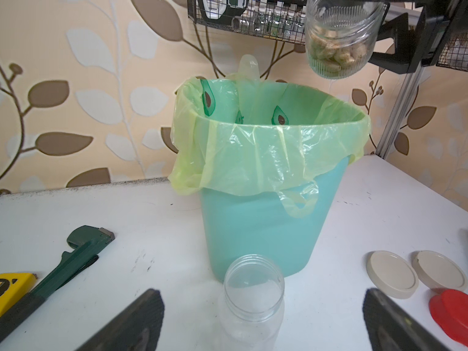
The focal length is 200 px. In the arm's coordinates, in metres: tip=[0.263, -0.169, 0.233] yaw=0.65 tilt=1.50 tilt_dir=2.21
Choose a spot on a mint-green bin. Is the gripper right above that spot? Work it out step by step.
Mint-green bin: pixel (269, 228)
Going straight down, the gripper lands: below the image
Error right in the image ≈ 0.018 m
Error up in the image ≈ 0.136 m
Image right, in the arm's axes = (cos(yaw), sin(yaw)) = (cos(0.65), sin(0.65)) = (0.796, 0.605)
Image up, in the arm's axes = (-sin(yaw), cos(yaw)) = (-0.605, 0.796)
Move = error right · image right + error up · image up = 0.018 · (0.796, 0.605) + 0.136 · (-0.605, 0.796) = (-0.068, 0.119) m
New position = tip + move = (0.263, -0.169) + (-0.068, 0.119) = (0.195, -0.050) m
Distance to move = √((-0.068)² + 0.119²) = 0.137 m
Lined up (within 0.02 m)? 0.137 ≥ 0.02, so no
